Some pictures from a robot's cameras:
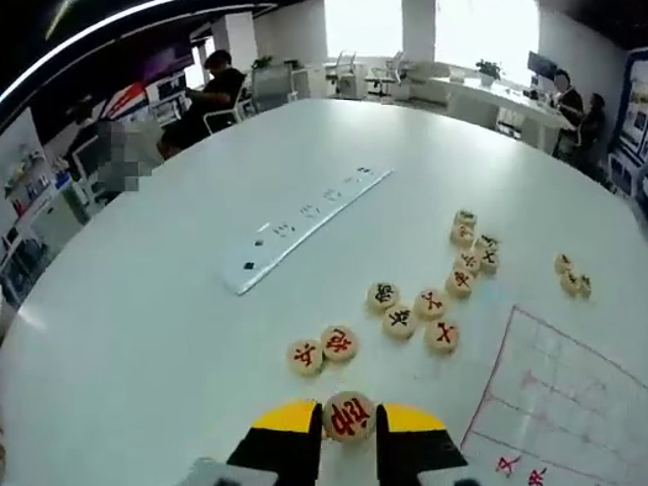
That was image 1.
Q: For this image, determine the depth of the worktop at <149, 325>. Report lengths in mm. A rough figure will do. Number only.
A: 224
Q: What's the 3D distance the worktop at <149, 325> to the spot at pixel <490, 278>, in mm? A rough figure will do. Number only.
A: 357
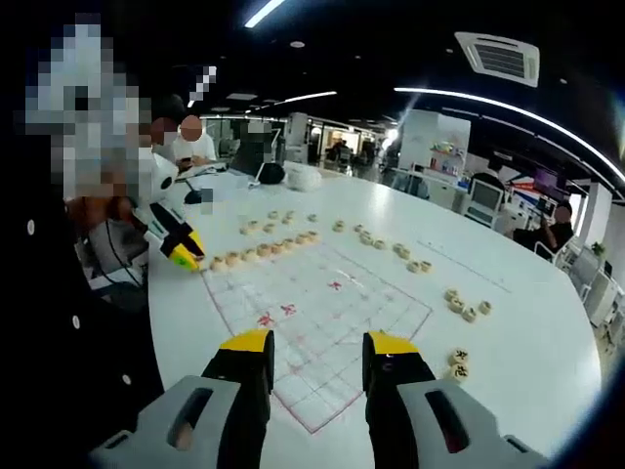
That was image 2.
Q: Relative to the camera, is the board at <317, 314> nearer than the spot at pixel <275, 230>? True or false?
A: True.
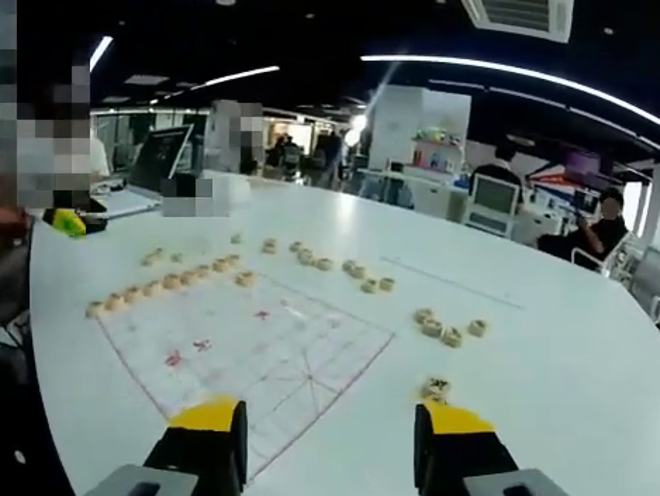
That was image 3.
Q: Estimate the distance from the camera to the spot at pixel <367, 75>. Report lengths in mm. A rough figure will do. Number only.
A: 4683
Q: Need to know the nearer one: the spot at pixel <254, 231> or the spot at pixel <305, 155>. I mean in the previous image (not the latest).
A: spot at pixel <254, 231>
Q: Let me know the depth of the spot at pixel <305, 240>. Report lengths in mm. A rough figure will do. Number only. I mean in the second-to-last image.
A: 418
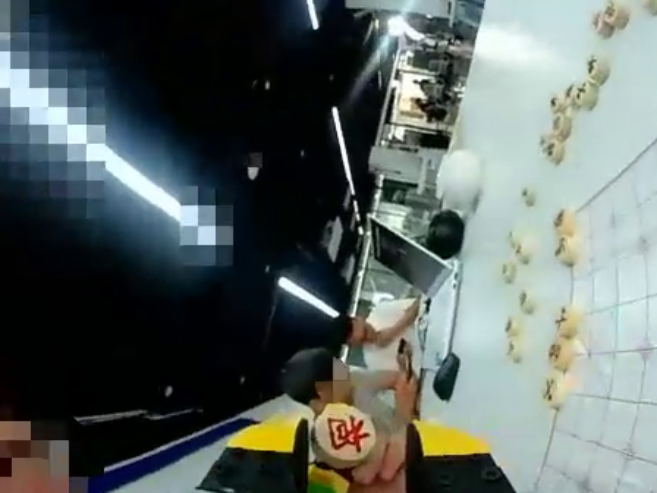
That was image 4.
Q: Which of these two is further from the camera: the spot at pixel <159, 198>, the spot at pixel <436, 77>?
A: spot at pixel <436, 77>
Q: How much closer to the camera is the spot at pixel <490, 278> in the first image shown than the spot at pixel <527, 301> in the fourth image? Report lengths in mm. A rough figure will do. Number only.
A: 48
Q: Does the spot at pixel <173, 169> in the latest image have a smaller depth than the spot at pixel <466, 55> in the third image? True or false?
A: True.
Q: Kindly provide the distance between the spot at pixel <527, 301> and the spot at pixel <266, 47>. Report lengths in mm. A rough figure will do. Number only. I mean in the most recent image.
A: 3634
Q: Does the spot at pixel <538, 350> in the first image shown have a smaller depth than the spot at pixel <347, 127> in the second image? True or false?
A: True.
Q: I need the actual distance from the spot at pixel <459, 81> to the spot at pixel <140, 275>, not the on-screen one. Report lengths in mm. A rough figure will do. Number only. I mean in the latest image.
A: 4942
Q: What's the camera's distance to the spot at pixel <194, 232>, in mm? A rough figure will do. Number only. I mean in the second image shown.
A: 304
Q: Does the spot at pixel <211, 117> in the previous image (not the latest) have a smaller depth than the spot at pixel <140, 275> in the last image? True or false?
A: False.
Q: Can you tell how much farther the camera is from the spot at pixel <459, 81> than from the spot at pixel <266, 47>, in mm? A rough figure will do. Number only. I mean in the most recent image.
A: 1184
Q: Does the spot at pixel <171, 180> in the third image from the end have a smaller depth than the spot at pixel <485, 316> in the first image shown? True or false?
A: False.
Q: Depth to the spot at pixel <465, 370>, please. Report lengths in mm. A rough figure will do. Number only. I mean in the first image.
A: 158
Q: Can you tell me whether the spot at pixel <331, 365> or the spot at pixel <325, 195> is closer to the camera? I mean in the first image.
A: spot at pixel <331, 365>
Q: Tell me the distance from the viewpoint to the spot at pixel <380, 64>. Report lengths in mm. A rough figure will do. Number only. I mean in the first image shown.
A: 3593
